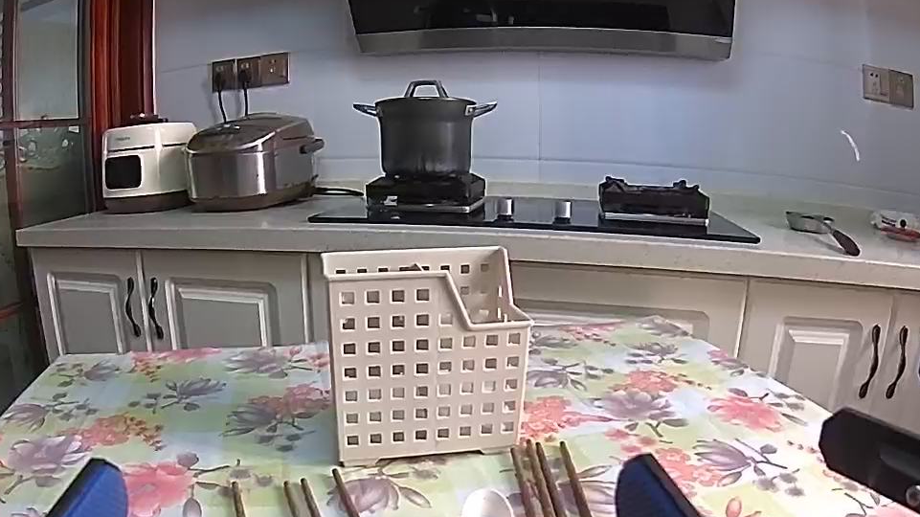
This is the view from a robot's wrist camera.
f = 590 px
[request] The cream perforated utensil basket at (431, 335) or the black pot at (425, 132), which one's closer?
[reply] The cream perforated utensil basket, it seems.
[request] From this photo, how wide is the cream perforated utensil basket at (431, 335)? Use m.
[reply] Looks like 0.143 metres.
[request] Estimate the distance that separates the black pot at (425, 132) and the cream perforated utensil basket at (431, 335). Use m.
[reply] Approximately 0.791 metres.
